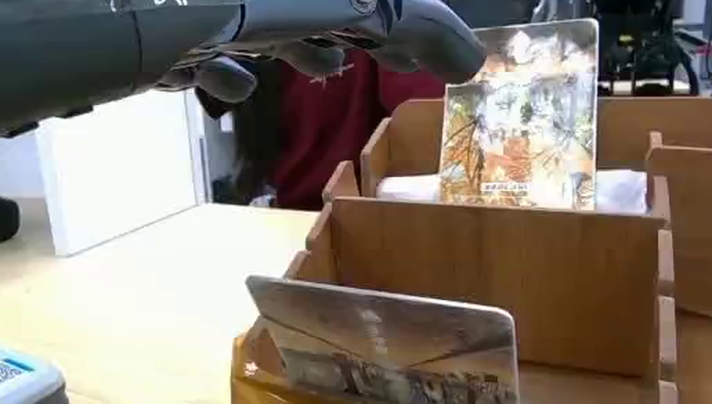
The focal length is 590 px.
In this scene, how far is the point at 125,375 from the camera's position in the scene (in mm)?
292

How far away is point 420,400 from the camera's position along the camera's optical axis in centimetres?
11.7

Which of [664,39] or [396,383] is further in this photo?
[664,39]

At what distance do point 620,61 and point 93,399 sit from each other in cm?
190.4

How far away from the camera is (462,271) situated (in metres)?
0.18

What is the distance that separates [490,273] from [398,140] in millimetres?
78

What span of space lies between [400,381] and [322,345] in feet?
0.06

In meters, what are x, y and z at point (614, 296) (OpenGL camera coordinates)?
(0.070, -0.026, -0.163)

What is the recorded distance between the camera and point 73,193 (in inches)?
19.13

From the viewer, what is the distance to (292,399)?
0.13m

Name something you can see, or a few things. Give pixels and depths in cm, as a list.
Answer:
- card (386, 350): 11.2 cm

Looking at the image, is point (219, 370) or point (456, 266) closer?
point (456, 266)

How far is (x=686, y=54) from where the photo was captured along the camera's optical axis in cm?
177.3

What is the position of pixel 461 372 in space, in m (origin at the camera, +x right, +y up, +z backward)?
(0.019, -0.031, -0.108)

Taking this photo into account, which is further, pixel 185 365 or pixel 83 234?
pixel 83 234

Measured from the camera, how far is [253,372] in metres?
0.14

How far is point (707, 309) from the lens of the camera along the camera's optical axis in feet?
0.59

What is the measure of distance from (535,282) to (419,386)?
6.8 cm
